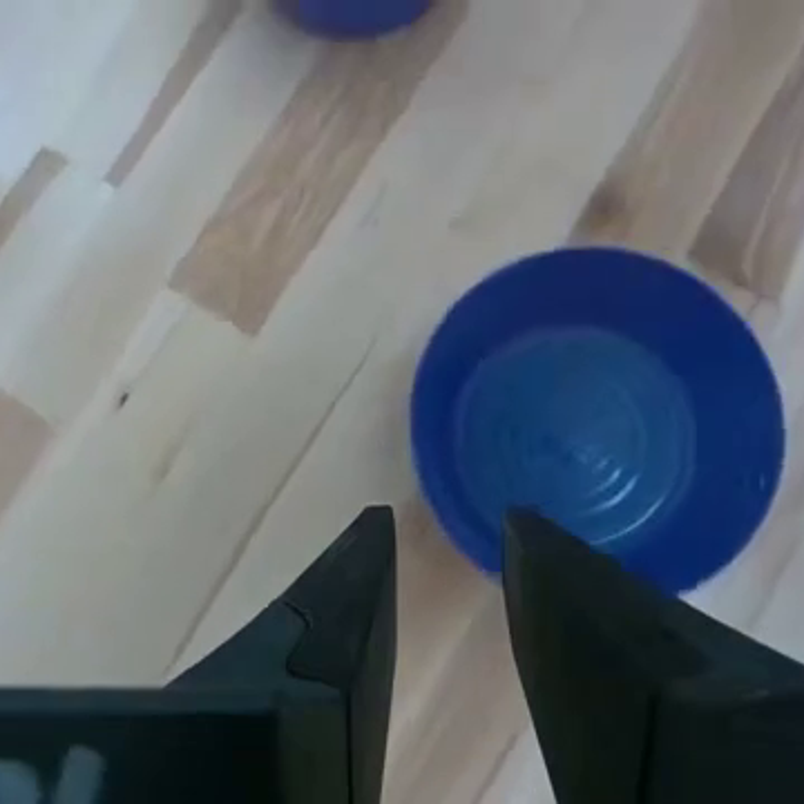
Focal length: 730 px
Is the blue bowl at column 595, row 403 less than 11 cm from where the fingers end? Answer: no
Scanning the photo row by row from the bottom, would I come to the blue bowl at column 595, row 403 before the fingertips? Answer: no
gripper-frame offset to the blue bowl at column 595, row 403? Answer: right by 7.2 cm / down by 4.1 cm / forward by 16.4 cm
